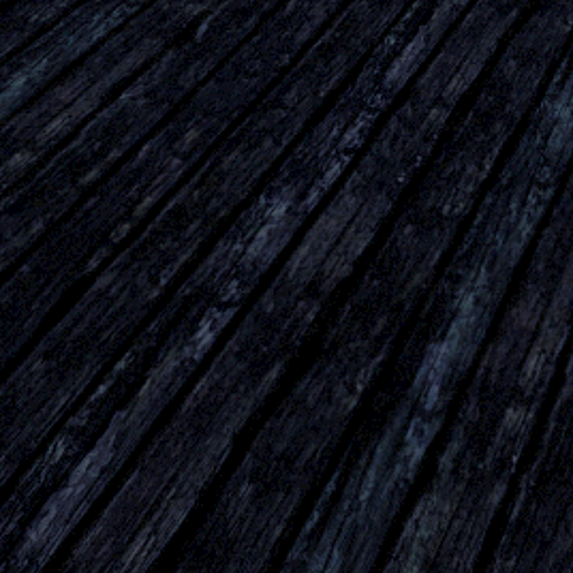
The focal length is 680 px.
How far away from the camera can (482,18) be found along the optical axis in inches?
116

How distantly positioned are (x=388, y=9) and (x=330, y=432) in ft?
6.35

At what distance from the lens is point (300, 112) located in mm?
2758

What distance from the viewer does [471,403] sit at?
2155 millimetres

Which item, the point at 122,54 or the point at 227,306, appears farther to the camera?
the point at 122,54

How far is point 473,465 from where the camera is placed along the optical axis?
81.7 inches

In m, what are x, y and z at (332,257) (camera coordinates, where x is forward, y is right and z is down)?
(2.44, 0.17, -0.11)

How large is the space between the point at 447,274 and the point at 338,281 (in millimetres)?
380

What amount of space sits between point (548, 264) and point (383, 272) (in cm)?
59

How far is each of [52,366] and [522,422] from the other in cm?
146

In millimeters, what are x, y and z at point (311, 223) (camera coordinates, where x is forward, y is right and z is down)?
(2533, 101, -242)

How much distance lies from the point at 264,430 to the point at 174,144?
1174mm

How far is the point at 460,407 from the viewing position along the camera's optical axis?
216 cm

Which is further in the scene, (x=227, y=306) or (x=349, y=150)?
(x=349, y=150)

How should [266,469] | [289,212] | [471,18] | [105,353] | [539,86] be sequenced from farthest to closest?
[471,18], [539,86], [289,212], [105,353], [266,469]

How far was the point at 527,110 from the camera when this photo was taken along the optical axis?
106 inches

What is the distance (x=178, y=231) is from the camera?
2.54m

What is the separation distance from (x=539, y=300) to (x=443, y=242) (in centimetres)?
40

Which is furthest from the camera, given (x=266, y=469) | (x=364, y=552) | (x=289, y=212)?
(x=289, y=212)

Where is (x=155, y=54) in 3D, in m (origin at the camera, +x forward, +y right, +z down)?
(2.98, -0.55, -1.01)

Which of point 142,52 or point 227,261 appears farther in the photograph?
point 142,52

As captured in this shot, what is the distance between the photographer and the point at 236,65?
2905mm

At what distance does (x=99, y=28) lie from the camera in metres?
3.06
